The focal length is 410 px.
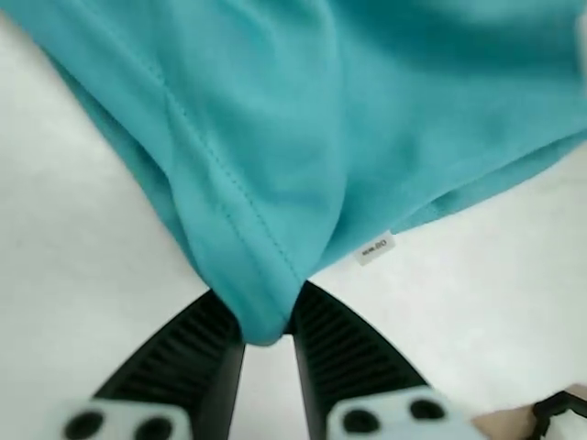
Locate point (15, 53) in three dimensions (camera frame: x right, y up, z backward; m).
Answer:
(-0.089, 0.053, -0.132)

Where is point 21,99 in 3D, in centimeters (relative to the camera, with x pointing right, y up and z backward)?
(-9.0, 4.0, -13.8)

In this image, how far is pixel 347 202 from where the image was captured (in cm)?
13.9

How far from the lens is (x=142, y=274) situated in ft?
0.544

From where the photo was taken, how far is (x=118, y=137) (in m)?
0.139

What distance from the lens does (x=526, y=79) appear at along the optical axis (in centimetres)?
12.9

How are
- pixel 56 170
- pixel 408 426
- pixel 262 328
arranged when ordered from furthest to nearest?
pixel 56 170 > pixel 262 328 > pixel 408 426

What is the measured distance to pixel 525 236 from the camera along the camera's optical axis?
6.26 inches

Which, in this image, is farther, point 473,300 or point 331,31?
point 473,300

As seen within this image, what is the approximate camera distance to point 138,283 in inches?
6.59

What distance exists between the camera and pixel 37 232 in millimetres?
158

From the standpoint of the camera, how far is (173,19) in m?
0.119

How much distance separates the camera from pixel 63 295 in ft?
0.556

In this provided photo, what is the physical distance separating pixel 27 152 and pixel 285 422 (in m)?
0.160

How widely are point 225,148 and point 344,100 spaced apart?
0.135 ft

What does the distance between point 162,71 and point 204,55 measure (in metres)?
0.015

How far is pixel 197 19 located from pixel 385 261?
0.107 metres

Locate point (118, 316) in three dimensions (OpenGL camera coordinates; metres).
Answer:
(-0.073, -0.041, -0.174)

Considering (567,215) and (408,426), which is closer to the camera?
(408,426)

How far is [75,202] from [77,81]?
4.4cm

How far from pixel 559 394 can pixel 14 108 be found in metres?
0.257

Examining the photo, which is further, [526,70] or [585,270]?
[585,270]

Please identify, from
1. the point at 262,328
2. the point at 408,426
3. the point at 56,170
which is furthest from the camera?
the point at 56,170
